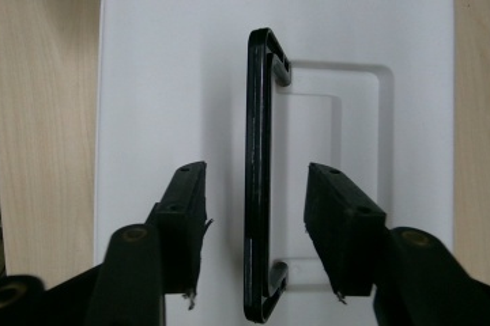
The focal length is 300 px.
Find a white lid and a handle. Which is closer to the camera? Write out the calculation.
White lid: at (157, 87), depth: about 13.9 cm
Handle: at (257, 169), depth: about 8.6 cm
Depths: 8.6 < 13.9
Answer: handle
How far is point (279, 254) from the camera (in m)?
0.14
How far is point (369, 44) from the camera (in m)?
0.15
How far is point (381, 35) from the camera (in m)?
0.15
